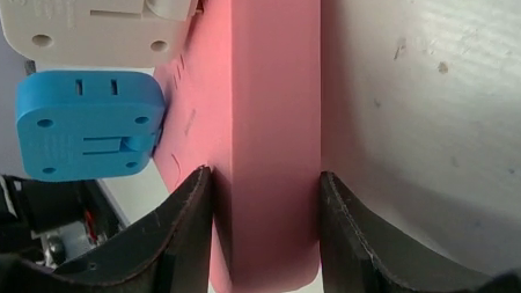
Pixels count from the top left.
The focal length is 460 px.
Project the centers of the pink triangular socket block at (x=241, y=87) and the blue adapter onto the image's horizontal axis. Which end of the resulting interval, left or right, comes from the blue adapter?
Answer:
left
The gripper is over the blue adapter and must go to the pink triangular socket block at (x=241, y=87). Which way across the image should it move, right or left?
Answer:
right
